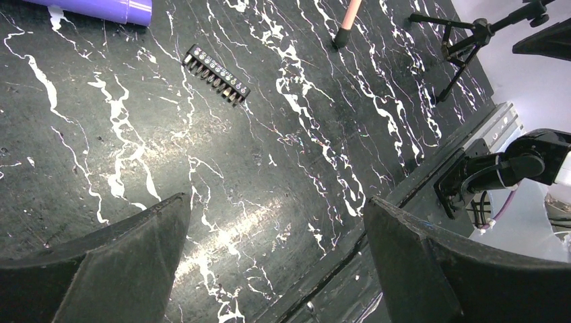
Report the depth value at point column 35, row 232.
224 mm
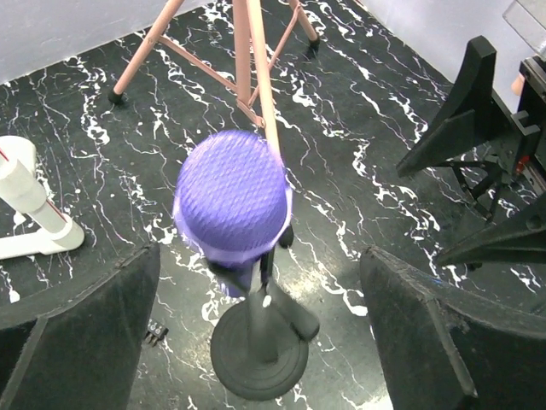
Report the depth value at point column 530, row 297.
461 mm
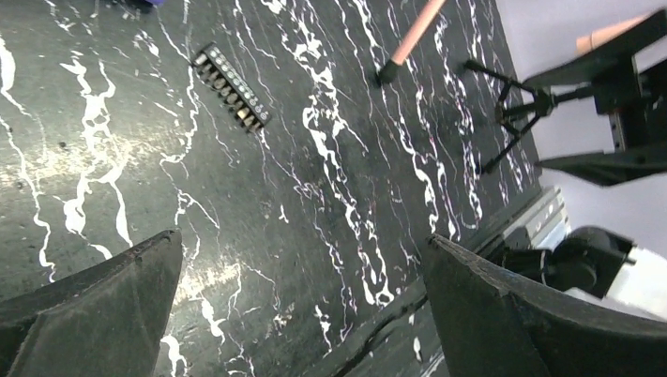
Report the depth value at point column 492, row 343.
95 mm
